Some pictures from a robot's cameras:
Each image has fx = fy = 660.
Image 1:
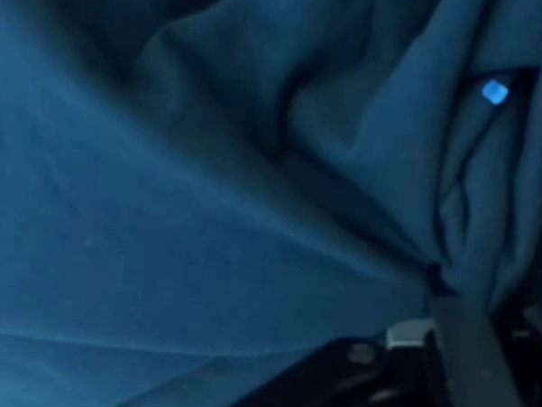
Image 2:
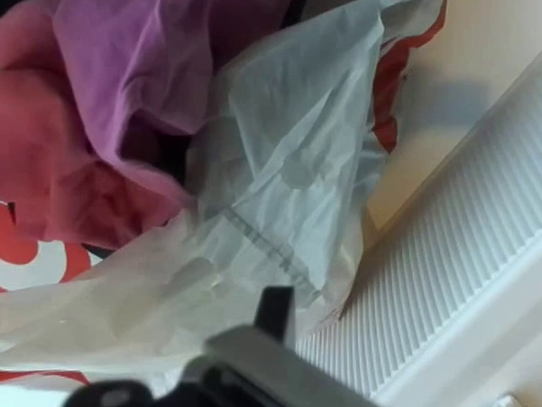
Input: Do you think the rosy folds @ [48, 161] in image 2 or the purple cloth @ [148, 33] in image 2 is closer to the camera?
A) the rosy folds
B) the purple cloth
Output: B
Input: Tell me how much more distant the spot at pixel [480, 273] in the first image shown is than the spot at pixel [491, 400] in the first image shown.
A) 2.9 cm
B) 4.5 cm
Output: B
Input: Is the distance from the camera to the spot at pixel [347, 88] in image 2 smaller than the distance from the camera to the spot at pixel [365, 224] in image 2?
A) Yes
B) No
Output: A
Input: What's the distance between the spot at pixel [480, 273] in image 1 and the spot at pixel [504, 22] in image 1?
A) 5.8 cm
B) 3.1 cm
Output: A
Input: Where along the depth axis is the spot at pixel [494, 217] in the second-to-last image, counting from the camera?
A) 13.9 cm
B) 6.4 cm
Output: A
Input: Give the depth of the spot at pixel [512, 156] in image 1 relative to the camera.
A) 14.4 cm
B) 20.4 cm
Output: A
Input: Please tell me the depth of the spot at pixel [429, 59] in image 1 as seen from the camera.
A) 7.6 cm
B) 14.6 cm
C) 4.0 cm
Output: B
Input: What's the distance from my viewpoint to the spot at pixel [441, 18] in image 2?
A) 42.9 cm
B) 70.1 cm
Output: A
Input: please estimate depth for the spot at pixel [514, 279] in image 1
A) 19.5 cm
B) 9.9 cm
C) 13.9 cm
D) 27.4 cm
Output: C
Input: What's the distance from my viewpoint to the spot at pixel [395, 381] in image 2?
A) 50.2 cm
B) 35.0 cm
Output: B
